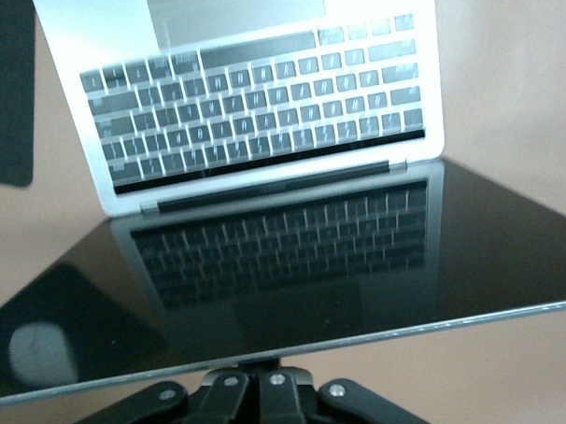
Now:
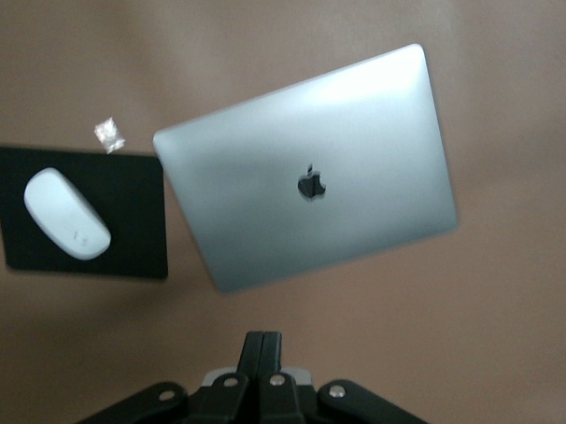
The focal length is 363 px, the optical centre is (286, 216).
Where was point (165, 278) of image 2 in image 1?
[28, 186]
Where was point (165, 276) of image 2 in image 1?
[28, 184]
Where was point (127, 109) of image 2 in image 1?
out of view
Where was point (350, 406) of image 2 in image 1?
on the gripper
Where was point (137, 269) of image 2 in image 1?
out of view
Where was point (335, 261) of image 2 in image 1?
[274, 183]
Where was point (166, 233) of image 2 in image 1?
[34, 112]
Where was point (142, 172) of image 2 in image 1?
[0, 8]
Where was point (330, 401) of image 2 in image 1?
on the gripper
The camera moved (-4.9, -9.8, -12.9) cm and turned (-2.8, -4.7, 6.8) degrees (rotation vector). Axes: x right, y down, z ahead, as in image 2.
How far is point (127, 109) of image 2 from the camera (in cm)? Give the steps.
Match in image 1: out of view, so can't triangulate
Estimated depth ≈ 39.8 cm
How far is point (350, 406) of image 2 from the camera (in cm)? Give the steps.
Match in image 1: it moves with the camera, so can't triangulate
Estimated depth ≈ 10.1 cm
